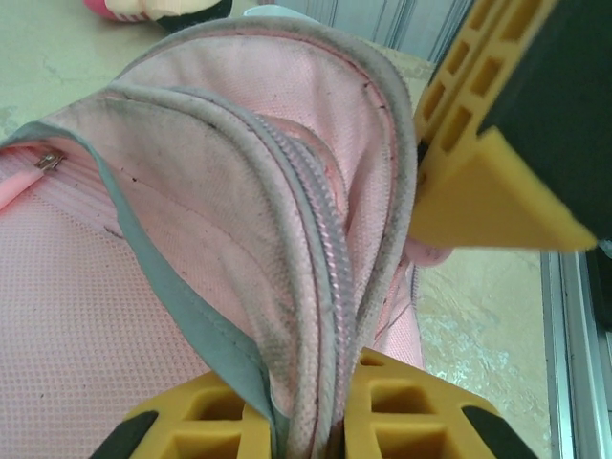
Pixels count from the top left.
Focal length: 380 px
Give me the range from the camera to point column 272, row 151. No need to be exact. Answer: The depth of point column 272, row 151 is 0.08 m.
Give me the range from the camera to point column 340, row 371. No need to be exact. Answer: The depth of point column 340, row 371 is 0.06 m.
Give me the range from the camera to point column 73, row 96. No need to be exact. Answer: The depth of point column 73, row 96 is 0.38 m.
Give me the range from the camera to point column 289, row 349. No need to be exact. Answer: The depth of point column 289, row 349 is 0.07 m.
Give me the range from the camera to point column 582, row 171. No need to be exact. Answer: The depth of point column 582, row 171 is 0.05 m.
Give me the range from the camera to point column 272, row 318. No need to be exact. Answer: The depth of point column 272, row 318 is 0.07 m.
